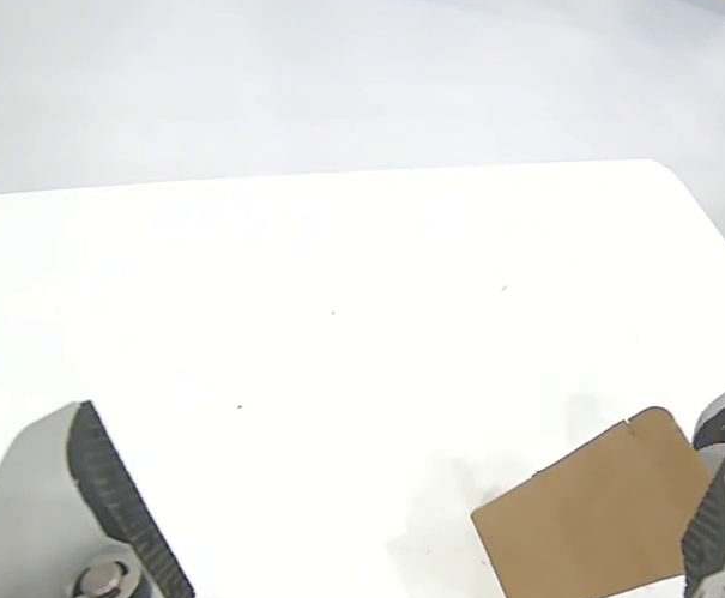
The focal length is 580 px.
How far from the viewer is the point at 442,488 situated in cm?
38.6

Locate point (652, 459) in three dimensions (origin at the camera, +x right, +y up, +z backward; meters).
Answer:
(0.145, -0.078, -0.266)

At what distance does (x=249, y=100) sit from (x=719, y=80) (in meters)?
2.997

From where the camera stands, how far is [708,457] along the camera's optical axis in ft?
0.929

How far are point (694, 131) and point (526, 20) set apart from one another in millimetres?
975

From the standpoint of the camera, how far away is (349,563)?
1.088 feet

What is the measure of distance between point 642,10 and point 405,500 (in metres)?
3.959

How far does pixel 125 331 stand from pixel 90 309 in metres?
0.025

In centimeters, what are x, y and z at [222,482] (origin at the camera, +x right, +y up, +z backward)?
(-8.5, -10.8, -33.8)

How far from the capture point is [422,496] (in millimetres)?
377

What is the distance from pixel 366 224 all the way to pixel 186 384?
22.0 cm

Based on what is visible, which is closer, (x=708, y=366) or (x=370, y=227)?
(x=370, y=227)

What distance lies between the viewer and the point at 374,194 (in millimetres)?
545

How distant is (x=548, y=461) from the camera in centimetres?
43.3

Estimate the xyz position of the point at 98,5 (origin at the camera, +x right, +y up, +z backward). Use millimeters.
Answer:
(-684, 756, -1718)

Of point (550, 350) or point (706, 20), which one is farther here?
point (706, 20)

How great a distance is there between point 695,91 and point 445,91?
184.6cm

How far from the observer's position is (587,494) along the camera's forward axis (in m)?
0.297

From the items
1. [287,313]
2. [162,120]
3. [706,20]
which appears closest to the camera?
[287,313]

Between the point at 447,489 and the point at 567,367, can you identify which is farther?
the point at 567,367

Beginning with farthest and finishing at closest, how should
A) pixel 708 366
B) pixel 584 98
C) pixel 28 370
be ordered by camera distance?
pixel 584 98 > pixel 708 366 > pixel 28 370

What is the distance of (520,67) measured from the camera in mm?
2487

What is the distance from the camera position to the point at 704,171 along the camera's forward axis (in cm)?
262.1
